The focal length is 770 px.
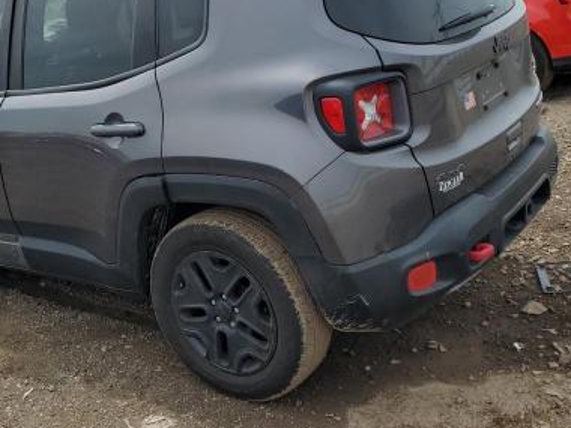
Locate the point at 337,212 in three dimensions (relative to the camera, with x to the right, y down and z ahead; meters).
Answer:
(0.17, -0.01, 2.53)

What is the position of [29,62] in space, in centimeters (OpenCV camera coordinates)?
(-113, -67, 329)

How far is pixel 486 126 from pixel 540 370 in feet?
3.31

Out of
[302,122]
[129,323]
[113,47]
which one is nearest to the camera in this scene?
[302,122]

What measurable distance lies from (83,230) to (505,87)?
1.85 meters

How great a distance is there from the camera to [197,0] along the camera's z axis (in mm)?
2787

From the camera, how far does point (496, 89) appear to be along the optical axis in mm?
3088

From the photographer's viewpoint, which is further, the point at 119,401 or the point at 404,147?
the point at 119,401

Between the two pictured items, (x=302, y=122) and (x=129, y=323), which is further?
(x=129, y=323)

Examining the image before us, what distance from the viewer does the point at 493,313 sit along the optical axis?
365 cm

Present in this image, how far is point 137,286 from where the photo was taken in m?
3.21

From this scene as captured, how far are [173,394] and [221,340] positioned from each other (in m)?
0.39

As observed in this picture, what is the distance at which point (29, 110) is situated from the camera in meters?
3.22

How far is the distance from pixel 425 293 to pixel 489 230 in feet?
1.18

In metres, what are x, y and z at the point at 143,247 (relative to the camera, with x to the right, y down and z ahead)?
(-0.58, 0.13, 3.09)

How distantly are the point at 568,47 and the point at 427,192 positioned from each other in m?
5.11

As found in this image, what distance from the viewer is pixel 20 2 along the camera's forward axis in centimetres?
331

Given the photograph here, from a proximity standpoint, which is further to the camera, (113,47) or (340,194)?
(113,47)

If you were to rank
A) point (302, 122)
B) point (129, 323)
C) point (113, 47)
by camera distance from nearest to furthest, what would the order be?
1. point (302, 122)
2. point (113, 47)
3. point (129, 323)

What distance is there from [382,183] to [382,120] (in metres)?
0.21

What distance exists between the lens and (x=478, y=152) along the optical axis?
2.86 metres

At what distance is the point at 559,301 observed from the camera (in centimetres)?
371

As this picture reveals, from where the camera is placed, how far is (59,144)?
10.2 ft
